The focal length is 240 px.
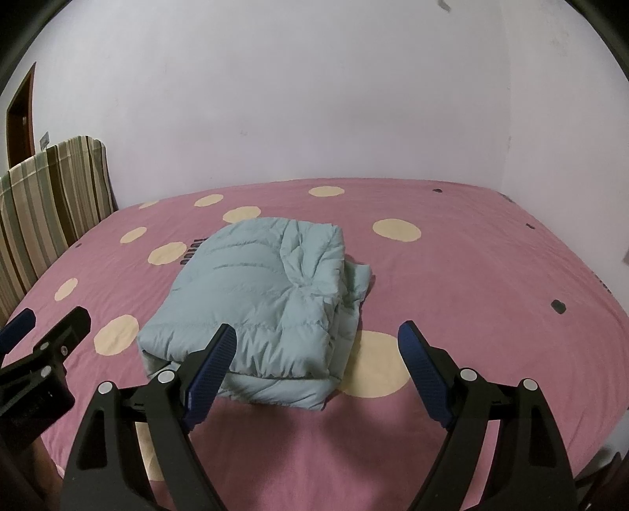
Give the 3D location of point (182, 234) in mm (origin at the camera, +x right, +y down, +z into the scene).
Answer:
(-352, -79, 563)

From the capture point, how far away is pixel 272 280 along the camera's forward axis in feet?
0.868

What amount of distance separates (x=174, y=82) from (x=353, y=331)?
92.2 centimetres

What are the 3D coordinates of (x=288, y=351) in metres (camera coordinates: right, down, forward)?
(-0.023, 0.069, 0.184)

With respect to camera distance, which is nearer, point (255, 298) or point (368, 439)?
point (368, 439)

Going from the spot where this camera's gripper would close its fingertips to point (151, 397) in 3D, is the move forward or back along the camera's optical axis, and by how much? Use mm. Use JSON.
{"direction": "back", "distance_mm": 72}

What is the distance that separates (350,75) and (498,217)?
608mm

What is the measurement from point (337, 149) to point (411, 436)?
2.403 ft

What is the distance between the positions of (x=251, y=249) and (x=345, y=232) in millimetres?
251

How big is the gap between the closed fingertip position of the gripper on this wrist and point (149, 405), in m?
0.094

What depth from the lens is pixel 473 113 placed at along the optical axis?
56.3 centimetres

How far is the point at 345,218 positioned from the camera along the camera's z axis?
1.860 feet

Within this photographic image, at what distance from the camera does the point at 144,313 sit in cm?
31.9

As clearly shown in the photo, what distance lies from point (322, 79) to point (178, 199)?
683 millimetres

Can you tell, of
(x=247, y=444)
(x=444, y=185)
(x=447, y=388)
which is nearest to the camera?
(x=447, y=388)

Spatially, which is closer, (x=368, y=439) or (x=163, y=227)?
(x=368, y=439)

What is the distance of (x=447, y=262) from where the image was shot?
0.409 m

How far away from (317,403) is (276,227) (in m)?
0.269

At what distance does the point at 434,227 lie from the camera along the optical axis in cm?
51.6

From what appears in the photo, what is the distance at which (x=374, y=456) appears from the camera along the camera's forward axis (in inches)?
6.21

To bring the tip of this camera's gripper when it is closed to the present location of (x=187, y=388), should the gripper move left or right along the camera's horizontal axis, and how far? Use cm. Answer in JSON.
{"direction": "left", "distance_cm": 4.5}

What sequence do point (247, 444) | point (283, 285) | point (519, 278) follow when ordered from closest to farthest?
point (247, 444), point (283, 285), point (519, 278)

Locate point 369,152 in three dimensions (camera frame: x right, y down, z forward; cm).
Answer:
(16.7, -35.2, 68.6)

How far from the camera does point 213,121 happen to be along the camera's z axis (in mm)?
632

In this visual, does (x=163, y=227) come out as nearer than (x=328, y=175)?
Yes

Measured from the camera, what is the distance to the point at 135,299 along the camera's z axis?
344 mm

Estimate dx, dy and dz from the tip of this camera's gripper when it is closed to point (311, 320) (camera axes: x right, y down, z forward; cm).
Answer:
(-0.5, 1.2, 7.8)
